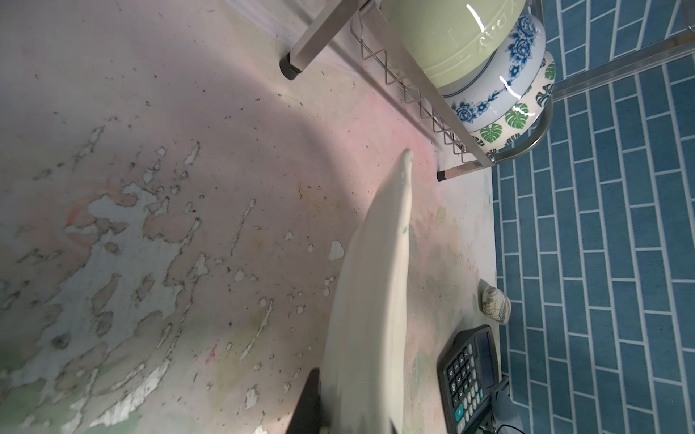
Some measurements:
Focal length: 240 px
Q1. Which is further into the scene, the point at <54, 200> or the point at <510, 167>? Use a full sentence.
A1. Depth comparison of the point at <54, 200> and the point at <510, 167>: the farther is the point at <510, 167>.

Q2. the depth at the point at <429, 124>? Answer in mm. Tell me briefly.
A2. The depth of the point at <429, 124> is 416 millimeters.

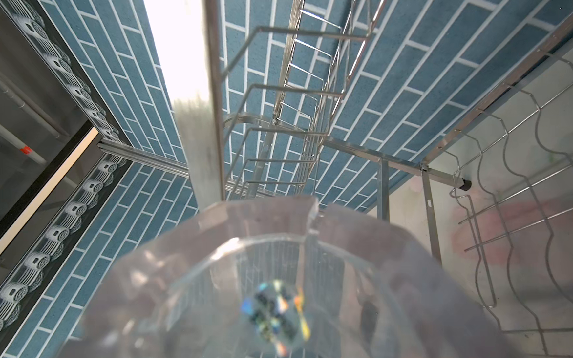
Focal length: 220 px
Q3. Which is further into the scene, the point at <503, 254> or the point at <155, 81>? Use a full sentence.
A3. Depth comparison of the point at <503, 254> and the point at <155, 81>: the farther is the point at <155, 81>.

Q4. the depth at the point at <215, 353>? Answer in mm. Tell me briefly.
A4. The depth of the point at <215, 353> is 62 millimeters.

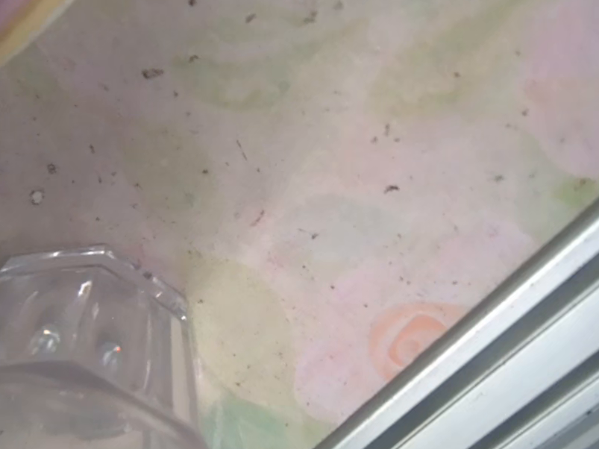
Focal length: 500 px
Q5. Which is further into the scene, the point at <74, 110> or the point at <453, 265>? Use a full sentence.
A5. Depth comparison of the point at <74, 110> and the point at <453, 265>: the farther is the point at <453, 265>.

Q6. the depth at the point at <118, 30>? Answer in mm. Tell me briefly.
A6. The depth of the point at <118, 30> is 108 millimeters.

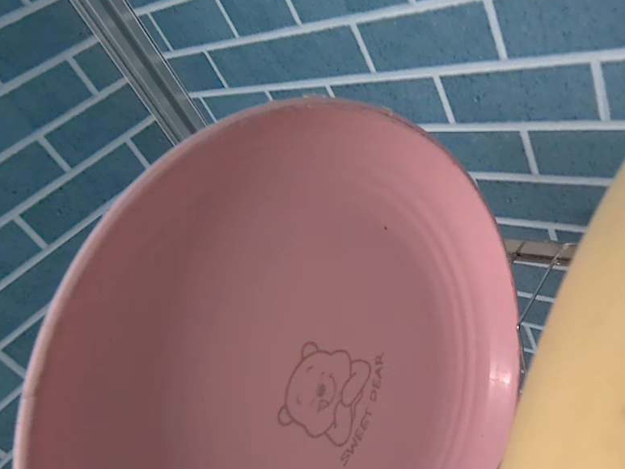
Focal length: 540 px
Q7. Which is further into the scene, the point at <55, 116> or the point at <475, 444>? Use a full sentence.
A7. Depth comparison of the point at <55, 116> and the point at <475, 444>: the farther is the point at <55, 116>.

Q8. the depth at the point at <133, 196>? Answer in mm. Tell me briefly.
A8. The depth of the point at <133, 196> is 155 millimeters.

